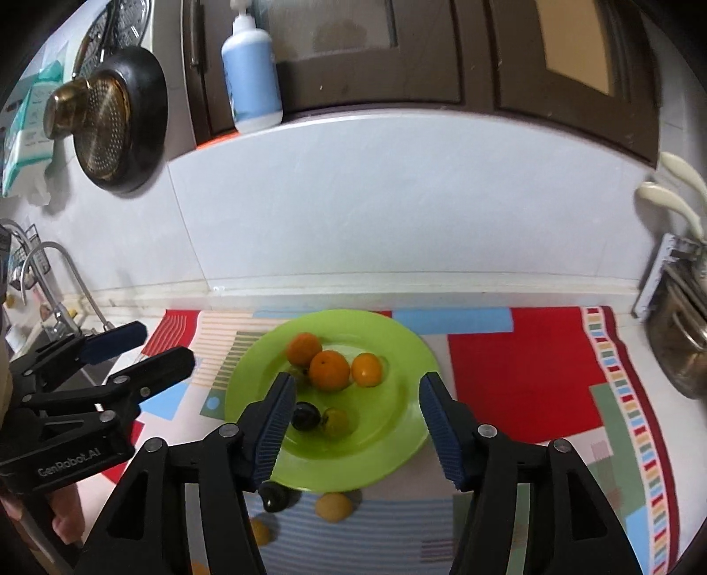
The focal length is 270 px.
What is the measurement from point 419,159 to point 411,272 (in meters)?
0.137

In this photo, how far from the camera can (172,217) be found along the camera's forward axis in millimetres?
302

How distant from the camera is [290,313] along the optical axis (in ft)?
1.165

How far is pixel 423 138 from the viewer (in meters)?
0.227

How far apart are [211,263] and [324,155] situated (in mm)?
222

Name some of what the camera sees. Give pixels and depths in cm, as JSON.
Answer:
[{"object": "oranges", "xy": [329, 369], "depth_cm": 25.3}, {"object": "green plate", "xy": [398, 447], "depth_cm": 20.4}, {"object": "cloth", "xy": [522, 381], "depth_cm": 25.0}]

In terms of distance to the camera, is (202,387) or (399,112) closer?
(399,112)

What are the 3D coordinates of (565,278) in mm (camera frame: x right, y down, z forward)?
(291, -36, 299)

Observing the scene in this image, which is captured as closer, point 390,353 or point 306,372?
point 306,372

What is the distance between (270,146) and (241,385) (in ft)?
0.842

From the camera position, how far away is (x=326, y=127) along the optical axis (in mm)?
229

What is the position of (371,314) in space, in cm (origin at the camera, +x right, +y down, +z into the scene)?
(1.8, 1.2, 33.1)

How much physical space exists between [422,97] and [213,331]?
0.416m

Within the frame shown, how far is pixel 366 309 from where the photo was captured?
34.7cm

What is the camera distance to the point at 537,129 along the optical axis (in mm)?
197

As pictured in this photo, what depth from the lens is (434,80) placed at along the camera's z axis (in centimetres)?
23.1

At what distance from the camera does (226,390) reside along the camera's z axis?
10.99 inches

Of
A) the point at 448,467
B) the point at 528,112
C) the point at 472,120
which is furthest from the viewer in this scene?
the point at 528,112
